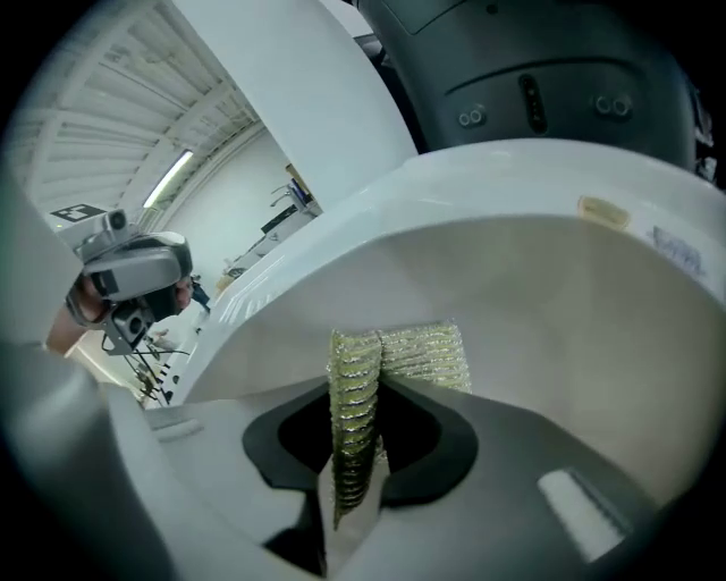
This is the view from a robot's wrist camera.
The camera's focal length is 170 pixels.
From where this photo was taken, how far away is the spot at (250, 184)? Roughly 255.0 centimetres.
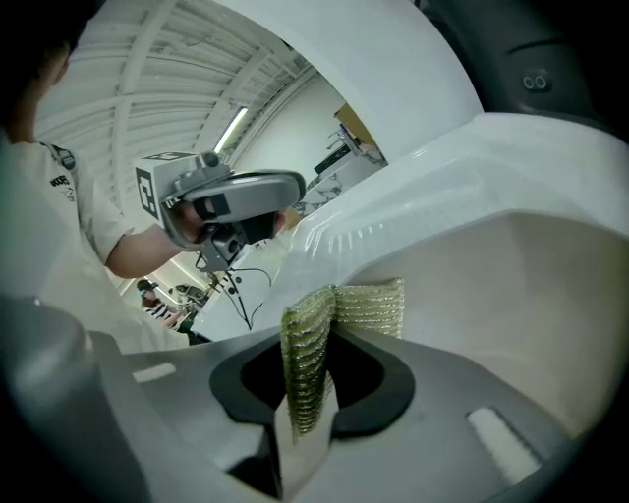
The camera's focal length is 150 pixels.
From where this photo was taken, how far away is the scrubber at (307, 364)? Roughly 7.4 centimetres.
